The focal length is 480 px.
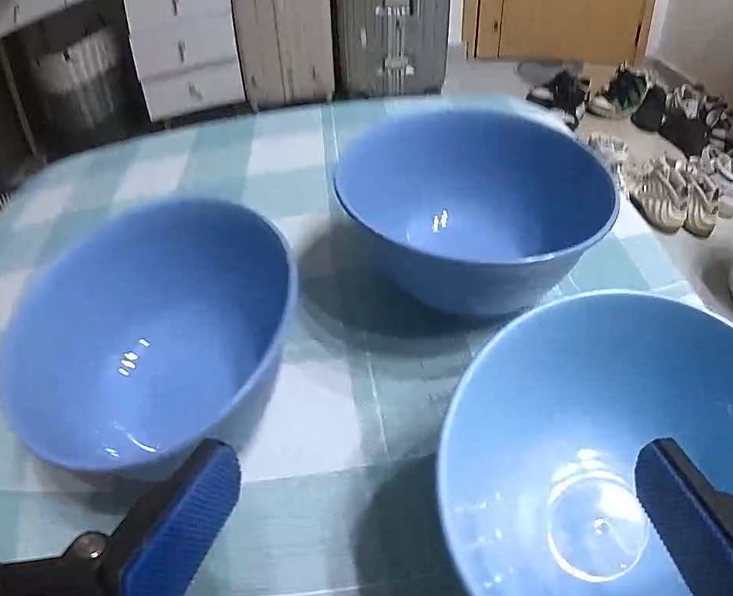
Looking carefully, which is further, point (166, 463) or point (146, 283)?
point (146, 283)

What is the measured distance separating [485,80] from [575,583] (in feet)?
6.071

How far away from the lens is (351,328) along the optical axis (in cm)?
30.3

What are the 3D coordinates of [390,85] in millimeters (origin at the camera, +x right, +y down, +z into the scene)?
(59, -684, 1430)

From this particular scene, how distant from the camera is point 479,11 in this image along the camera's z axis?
5.582 feet

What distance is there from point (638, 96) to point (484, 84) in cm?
59.4

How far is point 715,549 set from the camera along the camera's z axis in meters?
0.060

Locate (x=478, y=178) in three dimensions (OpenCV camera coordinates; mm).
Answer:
(80, -88, 334)

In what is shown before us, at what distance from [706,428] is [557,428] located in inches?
3.11

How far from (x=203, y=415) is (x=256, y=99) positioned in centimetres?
139.9

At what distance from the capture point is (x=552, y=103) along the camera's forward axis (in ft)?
4.644

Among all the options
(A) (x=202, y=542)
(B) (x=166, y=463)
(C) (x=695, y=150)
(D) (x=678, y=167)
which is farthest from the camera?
(C) (x=695, y=150)

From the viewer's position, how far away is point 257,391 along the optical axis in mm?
189

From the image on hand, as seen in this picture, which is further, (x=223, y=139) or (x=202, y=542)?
(x=223, y=139)

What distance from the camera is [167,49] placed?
1.259 meters

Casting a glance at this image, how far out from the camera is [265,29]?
126.1 cm

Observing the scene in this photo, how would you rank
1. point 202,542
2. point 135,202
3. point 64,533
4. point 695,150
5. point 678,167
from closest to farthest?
point 202,542 < point 64,533 < point 135,202 < point 678,167 < point 695,150

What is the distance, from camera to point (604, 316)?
0.638 ft

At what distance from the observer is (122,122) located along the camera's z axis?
4.866 ft

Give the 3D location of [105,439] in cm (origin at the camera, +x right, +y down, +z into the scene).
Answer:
(-14.9, 7.7, 23.0)

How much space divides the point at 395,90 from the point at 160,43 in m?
0.786

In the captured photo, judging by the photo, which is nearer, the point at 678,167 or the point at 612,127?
the point at 678,167

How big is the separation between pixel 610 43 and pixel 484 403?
2.331m
